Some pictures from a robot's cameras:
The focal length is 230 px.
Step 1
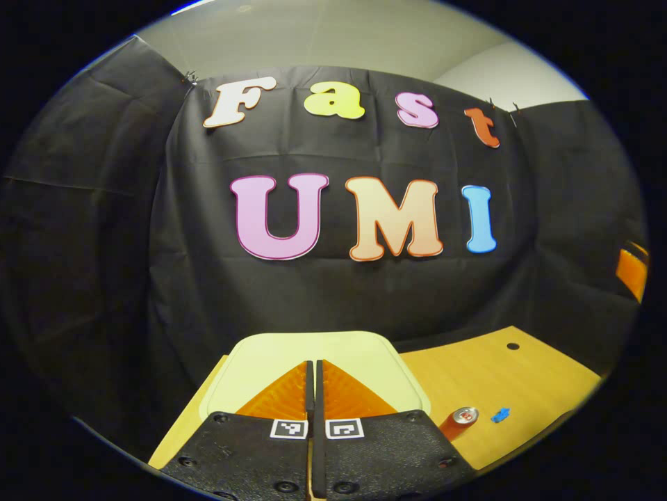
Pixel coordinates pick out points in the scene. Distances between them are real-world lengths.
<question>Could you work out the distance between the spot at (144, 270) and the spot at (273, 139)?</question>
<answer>approx 67.3cm</answer>
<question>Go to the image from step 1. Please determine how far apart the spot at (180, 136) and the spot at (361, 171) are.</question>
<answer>~70.4cm</answer>
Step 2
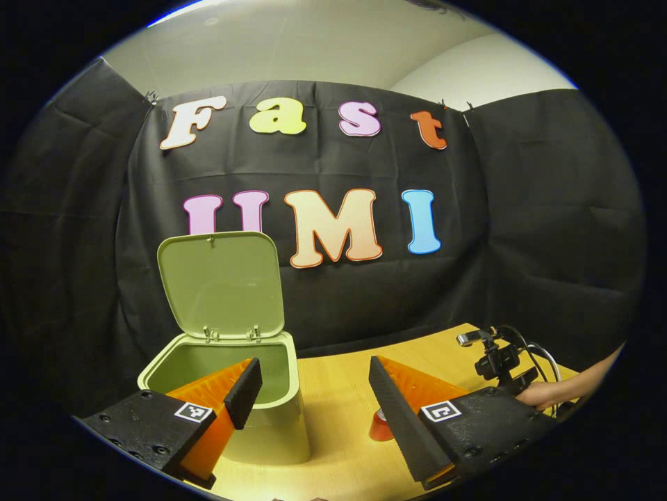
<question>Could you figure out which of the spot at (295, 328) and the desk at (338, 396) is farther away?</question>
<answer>The spot at (295, 328), by depth.</answer>
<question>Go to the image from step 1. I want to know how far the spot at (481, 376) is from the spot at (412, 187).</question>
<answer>They're about 70.2cm apart.</answer>
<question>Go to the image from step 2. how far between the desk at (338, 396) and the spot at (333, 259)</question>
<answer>The distance is about 49.0cm.</answer>
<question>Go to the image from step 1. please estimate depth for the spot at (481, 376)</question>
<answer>I'd say 40.9cm.</answer>
